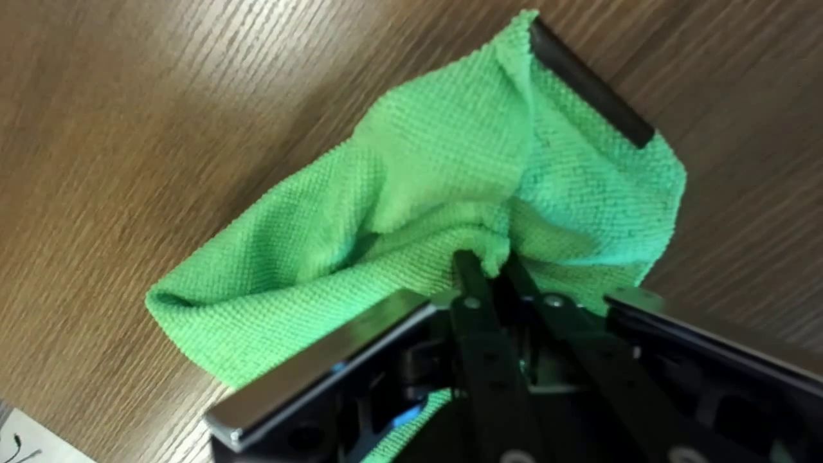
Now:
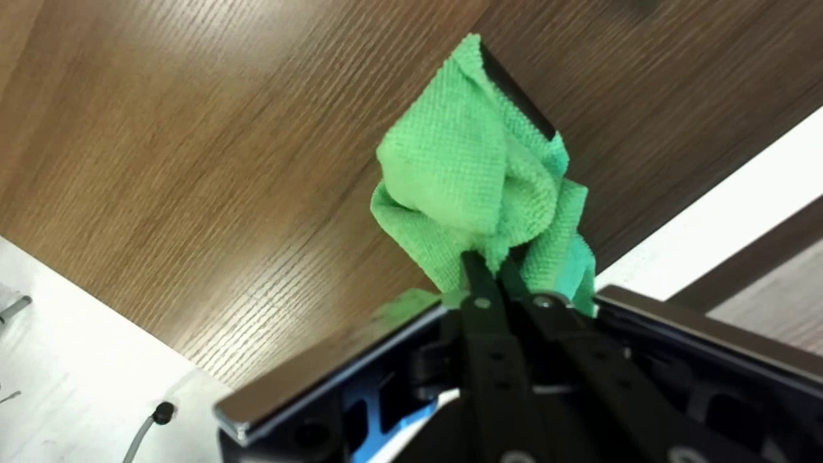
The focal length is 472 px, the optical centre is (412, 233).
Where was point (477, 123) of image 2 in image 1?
moved
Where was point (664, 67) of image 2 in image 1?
out of view
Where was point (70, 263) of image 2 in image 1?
[23, 392]
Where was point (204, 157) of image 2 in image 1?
hidden
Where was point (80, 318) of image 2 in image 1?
hidden
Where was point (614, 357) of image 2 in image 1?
on the gripper
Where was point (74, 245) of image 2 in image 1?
[27, 369]
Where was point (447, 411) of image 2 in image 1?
on the gripper
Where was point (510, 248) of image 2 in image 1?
moved
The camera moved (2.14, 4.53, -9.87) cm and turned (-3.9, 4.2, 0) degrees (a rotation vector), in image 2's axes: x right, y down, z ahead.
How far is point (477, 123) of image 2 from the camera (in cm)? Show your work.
Same point in image 1: it moved, so can't triangulate
Depth by eye ≈ 15.0 cm
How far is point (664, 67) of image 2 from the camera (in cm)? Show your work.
Same point in image 1: out of view, so can't triangulate
Depth by eye ≈ 24.2 cm
